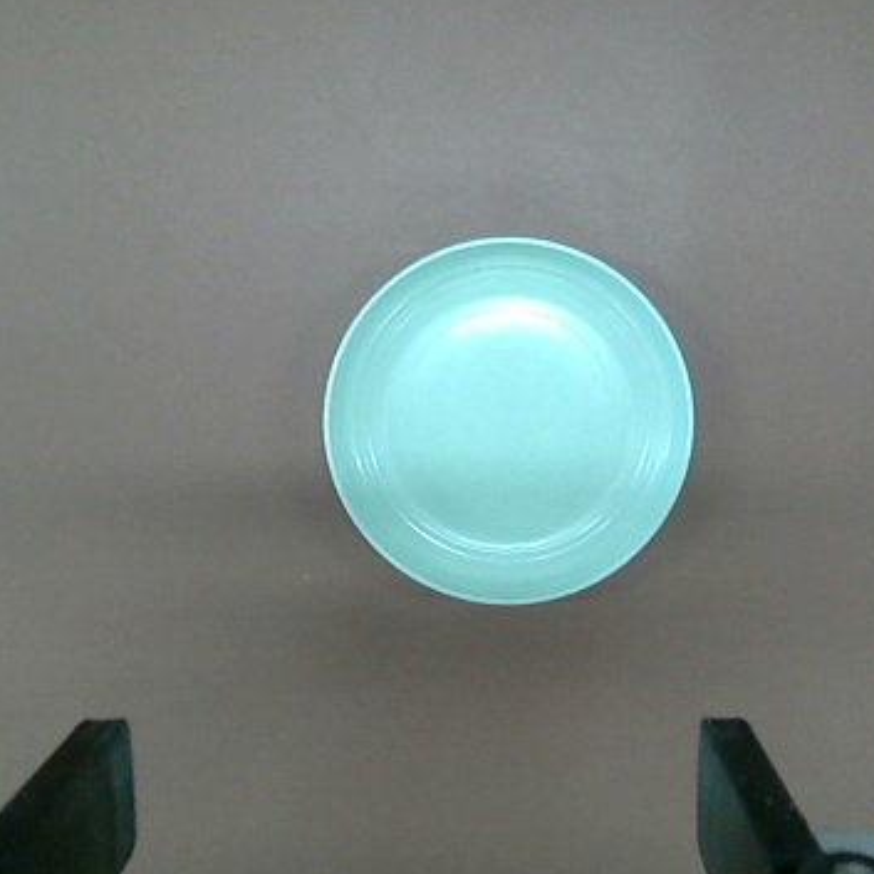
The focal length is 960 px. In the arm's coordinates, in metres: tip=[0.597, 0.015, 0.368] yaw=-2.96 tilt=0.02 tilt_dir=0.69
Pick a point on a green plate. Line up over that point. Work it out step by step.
Green plate: at (511, 422)
Where the gripper would land: (475, 422)
Gap right in the picture ≈ 0.019 m
Gap up in the picture ≈ 0.000 m
Picture right, in the arm's axes = (cos(yaw), sin(yaw)) = (cos(-2.96), sin(-2.96)) = (-0.984, -0.181)
Picture up, in the arm's axes = (-sin(yaw), cos(yaw)) = (0.181, -0.984)
Move = gap right × picture right + gap up × picture up = 0.019 × (-0.984, -0.181) + 0.000 × (0.181, -0.984) = (-0.019, -0.003) m
Target = tip + move = (0.597, 0.015) + (-0.019, -0.003) = (0.578, 0.012) m
Distance to move = √((-0.019)² + (-0.003)²) = 0.019 m
Lined up to begin with (within 0.02 m)? 0.019 < 0.02, so yes
